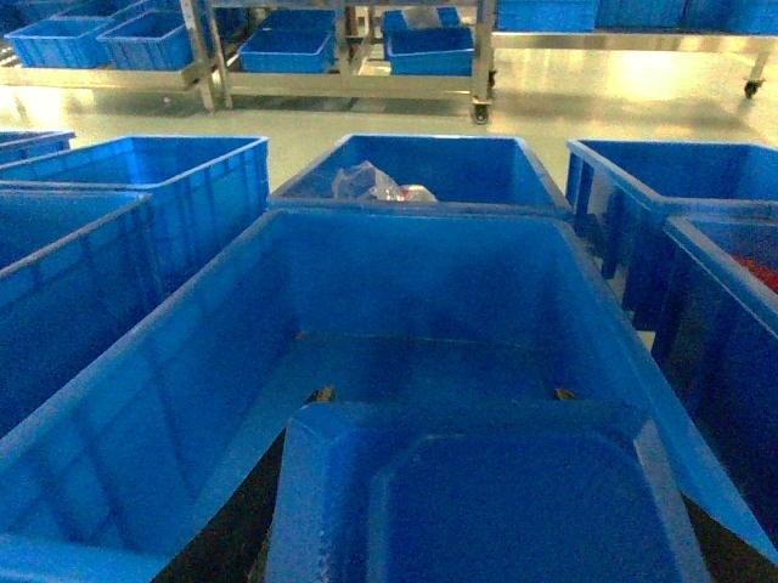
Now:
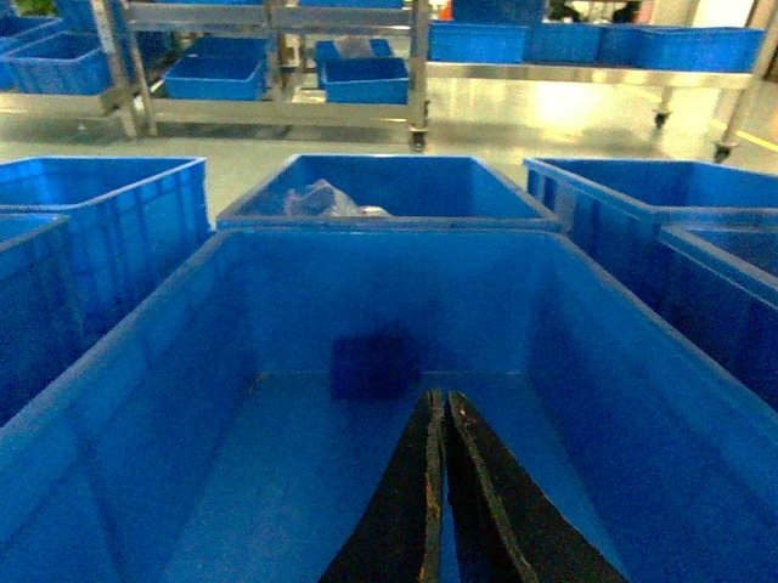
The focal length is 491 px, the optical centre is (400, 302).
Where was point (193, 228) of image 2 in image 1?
[255, 202]
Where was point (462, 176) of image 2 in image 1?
[503, 159]
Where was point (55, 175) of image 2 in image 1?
[142, 152]
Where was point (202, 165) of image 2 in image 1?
[265, 144]
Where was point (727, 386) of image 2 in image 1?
[642, 362]
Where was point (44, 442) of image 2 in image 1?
[130, 366]
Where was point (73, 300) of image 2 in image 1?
[153, 264]
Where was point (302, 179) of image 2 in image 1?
[352, 158]
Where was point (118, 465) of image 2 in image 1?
[179, 390]
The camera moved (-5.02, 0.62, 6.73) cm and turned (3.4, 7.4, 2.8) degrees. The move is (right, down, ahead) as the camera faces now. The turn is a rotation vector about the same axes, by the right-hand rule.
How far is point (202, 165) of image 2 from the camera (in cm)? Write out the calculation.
In image 1: (265, 144)
Lens distortion: small
With the camera's turn undone = (265, 144) rotated by (-3.4, -7.4, -2.8) degrees = (190, 178)
Parallax in y = 178 − 165 = 13 px
Pixels from centre = 178 − 302 = -124 px
Depth = (focal length × move down − pixels from centre × move ahead) ÷ parallax = (491 × 0.62 − (-124) × 6.73) ÷ 13 = (304.42 − (-834.52)) ÷ 13 = 1138.94 ÷ 13 = 87.6 cm
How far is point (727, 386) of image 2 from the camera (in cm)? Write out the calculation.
In image 1: (642, 362)
Lens distortion: small
With the camera's turn undone = (642, 362) rotated by (-3.4, -7.4, -2.8) degrees = (572, 378)
Parallax in x = 572 − 727 = -155 px
Pixels from centre = 572 − 400 = 172 px
Depth = (focal length × move right − pixels from centre × move ahead) ÷ parallax = (491 × (-5.02) − 172 × 6.73) ÷ (-155) = (-2464.82 − 1157.56) ÷ (-155) = -3622.38 ÷ (-155) = 23.4 cm
